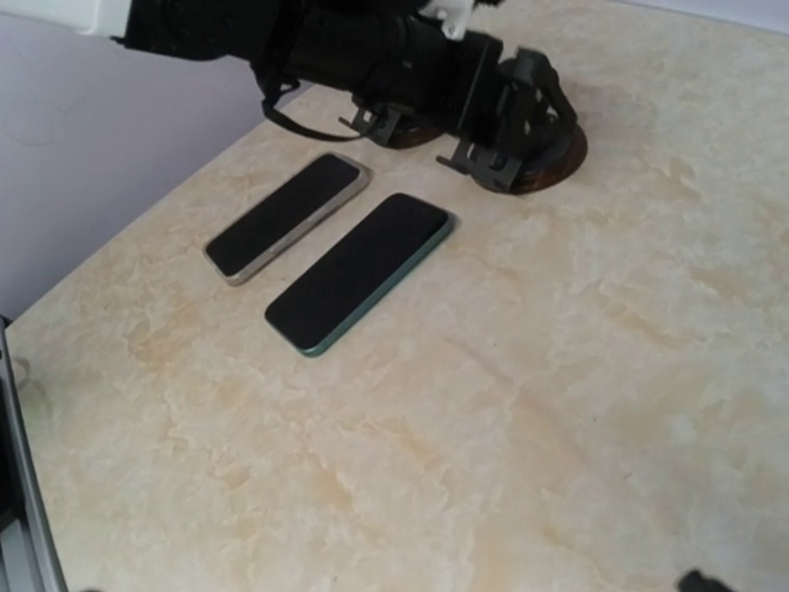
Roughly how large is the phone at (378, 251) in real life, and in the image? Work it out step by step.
Physical size ~ 14.6 cm
Endpoints: (286, 338), (430, 203)
Size in the image = sqrt((430 - 286)**2 + (338 - 203)**2) = 197 px
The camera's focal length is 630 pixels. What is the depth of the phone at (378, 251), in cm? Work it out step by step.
Depth = focal length * physical size / size in the image = 630 * 14.6 / 197 = 46.7 cm
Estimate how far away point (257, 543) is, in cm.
34.4
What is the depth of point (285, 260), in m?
0.51
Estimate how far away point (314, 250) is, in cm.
50.2
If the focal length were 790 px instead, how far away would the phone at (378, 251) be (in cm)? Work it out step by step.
Depth = focal length * physical size / size in the image = 790 * 14.6 / 197 = 58.5 cm
